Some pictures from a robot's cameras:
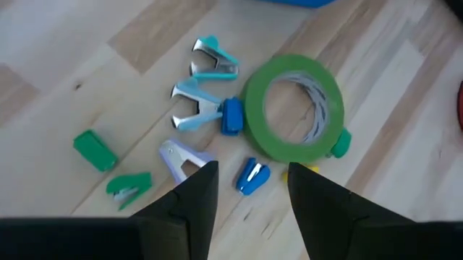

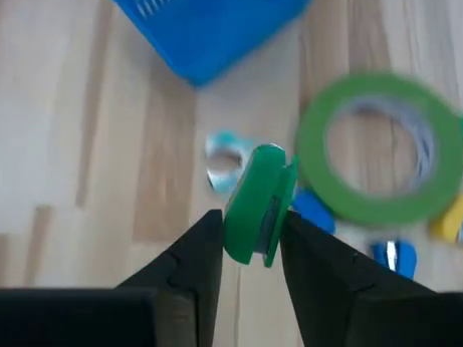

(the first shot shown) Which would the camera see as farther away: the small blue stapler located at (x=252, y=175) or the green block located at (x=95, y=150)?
The small blue stapler
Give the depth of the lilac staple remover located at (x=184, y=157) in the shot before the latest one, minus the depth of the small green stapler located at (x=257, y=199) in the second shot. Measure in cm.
12.8 centimetres
